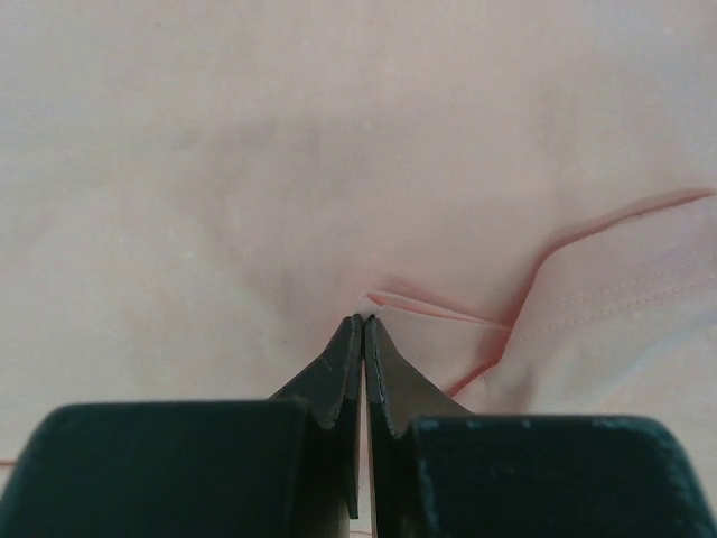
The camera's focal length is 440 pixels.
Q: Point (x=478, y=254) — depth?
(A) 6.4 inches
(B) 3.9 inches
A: (A)
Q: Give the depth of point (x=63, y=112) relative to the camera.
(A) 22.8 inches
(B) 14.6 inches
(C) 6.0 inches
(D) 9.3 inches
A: (C)
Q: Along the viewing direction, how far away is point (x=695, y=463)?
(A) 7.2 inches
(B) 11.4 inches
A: (A)
